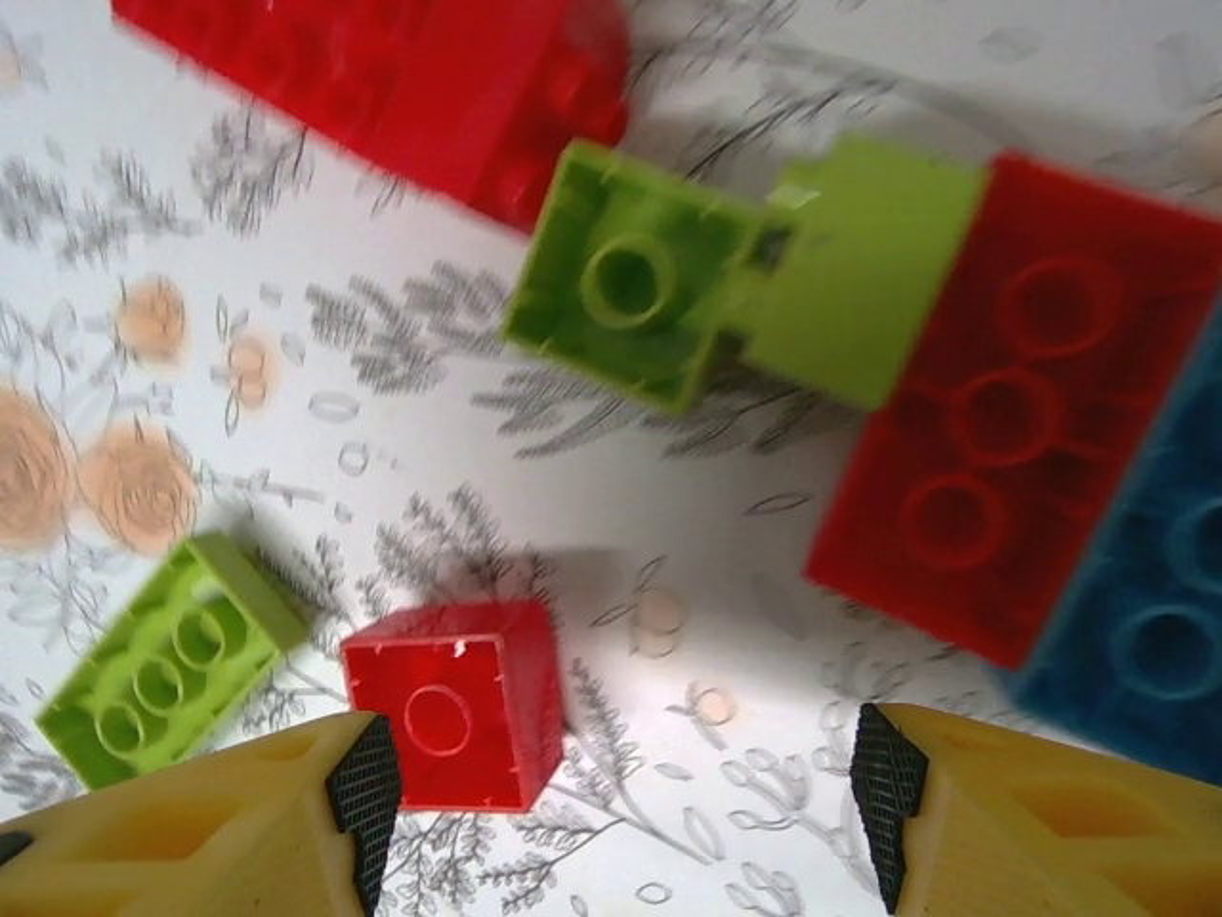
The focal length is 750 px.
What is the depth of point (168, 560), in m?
0.149
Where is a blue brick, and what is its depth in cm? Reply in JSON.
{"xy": [1146, 640], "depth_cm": 9.9}
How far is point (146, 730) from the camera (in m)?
0.159
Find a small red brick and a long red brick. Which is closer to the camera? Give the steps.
Small red brick: pixel (455, 726), depth ≈ 13.0 cm
Long red brick: pixel (1032, 430), depth ≈ 10.2 cm
Comparison: 10.2 < 13.0
Answer: long red brick
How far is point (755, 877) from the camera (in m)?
0.139
